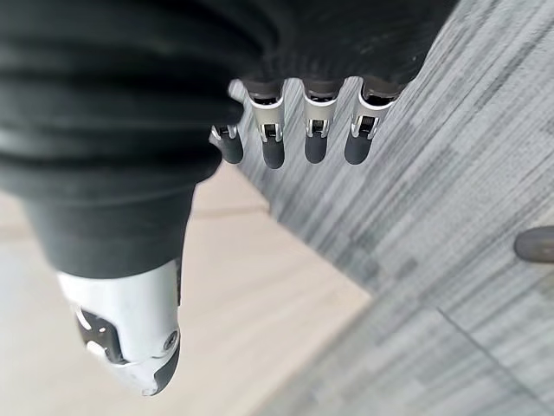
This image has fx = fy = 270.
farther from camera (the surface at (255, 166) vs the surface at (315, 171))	the surface at (255, 166)
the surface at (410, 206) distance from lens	59.1 cm
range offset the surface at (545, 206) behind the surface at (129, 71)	40.7 cm
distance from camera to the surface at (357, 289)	66.9 cm
